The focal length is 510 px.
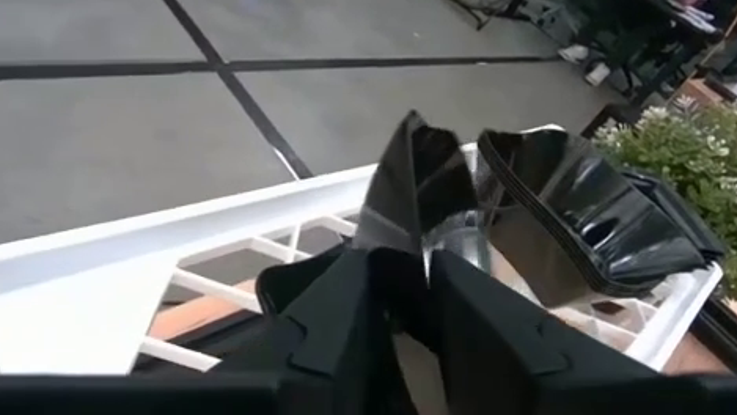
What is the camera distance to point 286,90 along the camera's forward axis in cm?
207.0

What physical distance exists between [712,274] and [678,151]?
14.1 cm

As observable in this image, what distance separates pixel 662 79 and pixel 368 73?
2.367 metres

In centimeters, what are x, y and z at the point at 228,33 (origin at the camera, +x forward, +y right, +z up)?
(218.1, -61.3, 75.9)

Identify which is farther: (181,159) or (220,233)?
(181,159)

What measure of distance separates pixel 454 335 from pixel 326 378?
0.117 feet

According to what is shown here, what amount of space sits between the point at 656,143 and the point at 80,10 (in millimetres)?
2058

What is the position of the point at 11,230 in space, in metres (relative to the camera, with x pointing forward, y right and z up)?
(1.158, -0.832, -0.053)

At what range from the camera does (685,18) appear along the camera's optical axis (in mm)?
3260

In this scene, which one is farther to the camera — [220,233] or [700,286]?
[700,286]

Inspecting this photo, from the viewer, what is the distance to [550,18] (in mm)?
4211

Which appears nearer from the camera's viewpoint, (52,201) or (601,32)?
(52,201)

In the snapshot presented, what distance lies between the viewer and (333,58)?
244.1 centimetres

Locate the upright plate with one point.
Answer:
[418, 183]

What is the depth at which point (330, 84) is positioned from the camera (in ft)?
7.396

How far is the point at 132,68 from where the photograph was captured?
1742 millimetres

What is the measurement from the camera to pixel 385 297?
10.2cm

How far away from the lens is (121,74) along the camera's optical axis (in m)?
1.697
